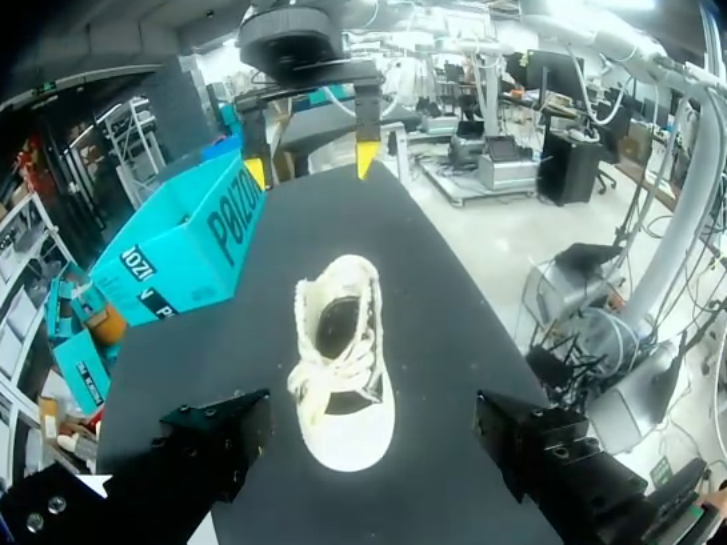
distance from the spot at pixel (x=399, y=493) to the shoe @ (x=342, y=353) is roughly 15 cm
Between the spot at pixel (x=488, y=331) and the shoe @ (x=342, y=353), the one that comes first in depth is the shoe @ (x=342, y=353).
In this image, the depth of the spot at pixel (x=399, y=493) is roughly 20 cm.
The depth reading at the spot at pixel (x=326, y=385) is 23 cm.
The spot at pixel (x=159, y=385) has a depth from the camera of 32 cm.
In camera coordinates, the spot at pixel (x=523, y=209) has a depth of 179 cm.
